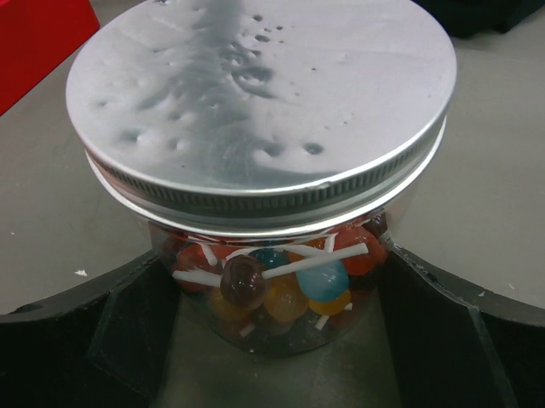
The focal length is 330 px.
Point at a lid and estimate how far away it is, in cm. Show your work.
Position in the image: (244, 118)
Opposite edges: (71, 118), (444, 118)
Size in pixels = 444 - 71 = 373 px
True size ≈ 6.9 cm
Depth = focal length × true size / size in pixels = 330 × 6.9 / 373 = 6.1 cm
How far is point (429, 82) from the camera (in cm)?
6.2
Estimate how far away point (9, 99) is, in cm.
24.1
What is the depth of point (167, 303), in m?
0.123
